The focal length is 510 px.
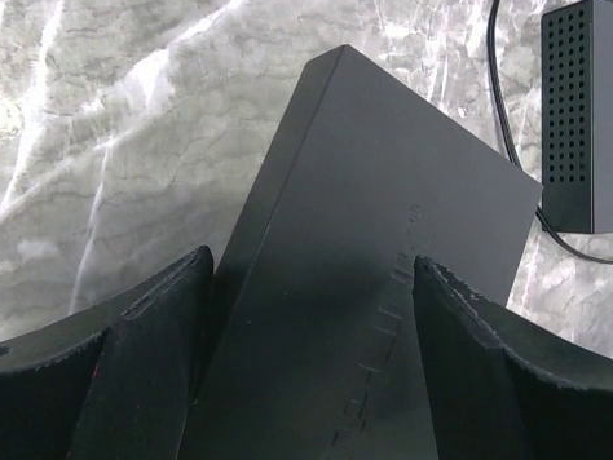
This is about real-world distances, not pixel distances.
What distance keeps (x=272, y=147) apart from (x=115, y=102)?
0.150ft

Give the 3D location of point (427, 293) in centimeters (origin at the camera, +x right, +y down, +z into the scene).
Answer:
(3.1, 1.6, 13.0)

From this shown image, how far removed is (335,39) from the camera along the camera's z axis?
172 mm

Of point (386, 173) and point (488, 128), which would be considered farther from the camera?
point (488, 128)

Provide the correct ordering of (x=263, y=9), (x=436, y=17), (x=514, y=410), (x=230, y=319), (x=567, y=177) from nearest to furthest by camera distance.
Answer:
1. (x=514, y=410)
2. (x=230, y=319)
3. (x=263, y=9)
4. (x=436, y=17)
5. (x=567, y=177)

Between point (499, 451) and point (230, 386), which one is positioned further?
point (230, 386)

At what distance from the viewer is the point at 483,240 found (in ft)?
0.560

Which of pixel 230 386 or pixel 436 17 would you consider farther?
pixel 436 17

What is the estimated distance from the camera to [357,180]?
5.73 inches

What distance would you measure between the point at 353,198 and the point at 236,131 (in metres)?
0.044

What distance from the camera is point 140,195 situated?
14.7 centimetres

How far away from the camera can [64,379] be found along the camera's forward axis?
7.0 centimetres

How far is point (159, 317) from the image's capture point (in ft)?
0.349

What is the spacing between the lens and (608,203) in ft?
0.684

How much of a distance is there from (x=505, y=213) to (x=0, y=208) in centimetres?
15.4

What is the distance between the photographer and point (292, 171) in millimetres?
136

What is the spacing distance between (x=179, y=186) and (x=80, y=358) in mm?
82

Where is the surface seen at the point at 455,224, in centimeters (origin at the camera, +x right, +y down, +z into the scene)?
(4.9, -0.2, 16.5)

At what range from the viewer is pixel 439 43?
0.193 metres

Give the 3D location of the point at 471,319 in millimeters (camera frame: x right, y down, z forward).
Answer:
(31, 17, 95)

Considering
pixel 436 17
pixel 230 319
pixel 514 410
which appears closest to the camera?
pixel 514 410

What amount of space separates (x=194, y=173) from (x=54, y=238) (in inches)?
1.63

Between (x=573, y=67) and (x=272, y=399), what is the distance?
0.598 feet
